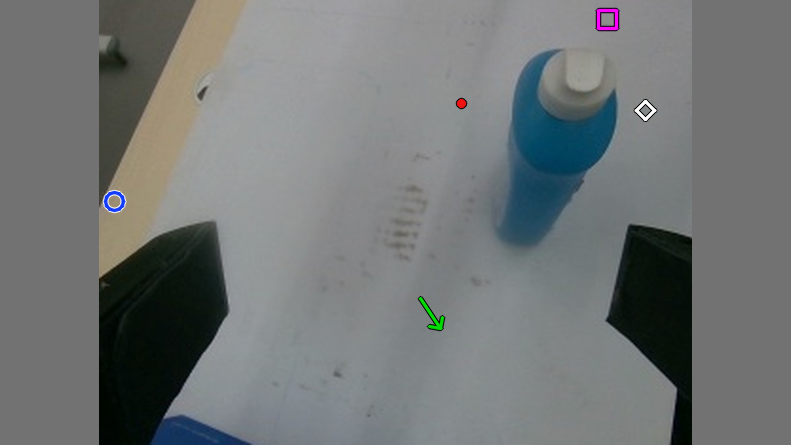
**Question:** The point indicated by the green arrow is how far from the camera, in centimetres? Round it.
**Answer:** 36 cm

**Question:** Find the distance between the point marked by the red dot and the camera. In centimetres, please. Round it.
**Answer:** 41 cm

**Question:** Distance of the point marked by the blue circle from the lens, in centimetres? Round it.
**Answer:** 46 cm

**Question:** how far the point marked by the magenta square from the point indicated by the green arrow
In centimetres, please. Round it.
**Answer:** 35 cm

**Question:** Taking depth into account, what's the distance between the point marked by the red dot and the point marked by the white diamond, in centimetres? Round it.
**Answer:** 17 cm

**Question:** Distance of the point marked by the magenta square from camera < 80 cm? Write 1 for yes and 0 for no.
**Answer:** 1

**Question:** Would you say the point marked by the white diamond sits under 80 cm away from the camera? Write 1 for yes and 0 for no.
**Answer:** 1

